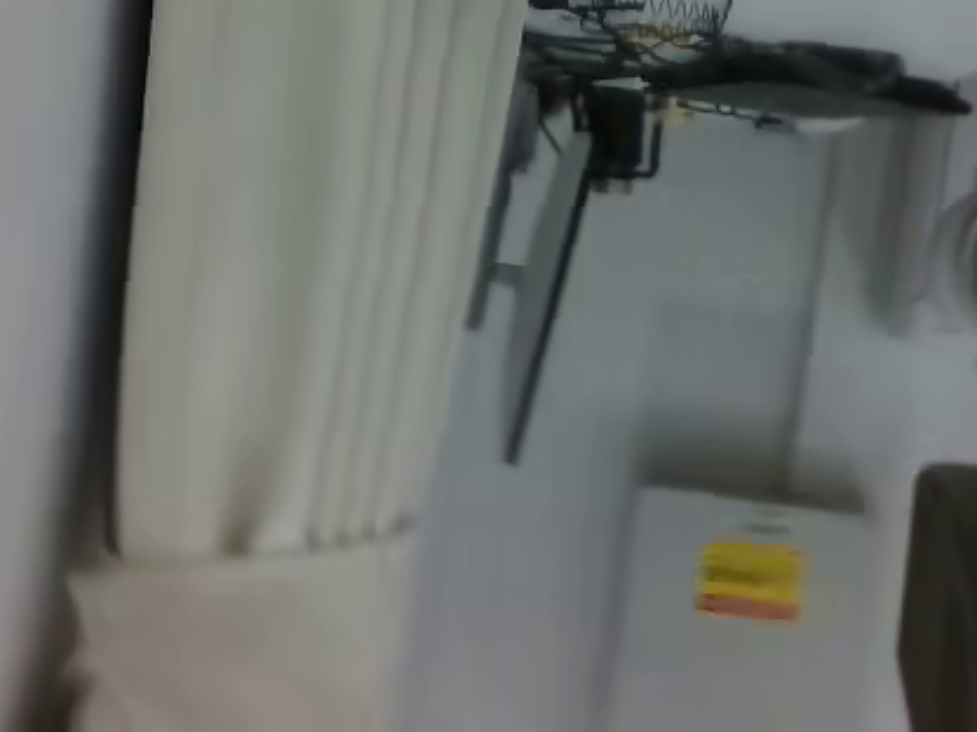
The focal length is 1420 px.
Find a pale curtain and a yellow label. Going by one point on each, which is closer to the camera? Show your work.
Pale curtain: at (315, 240), depth ~ 66.5 cm
Yellow label: at (743, 583), depth ~ 224.6 cm
Comparison: 66.5 < 224.6
Closer: pale curtain
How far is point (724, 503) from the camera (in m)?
2.25
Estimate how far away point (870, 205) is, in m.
2.22
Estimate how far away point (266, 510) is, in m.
0.68
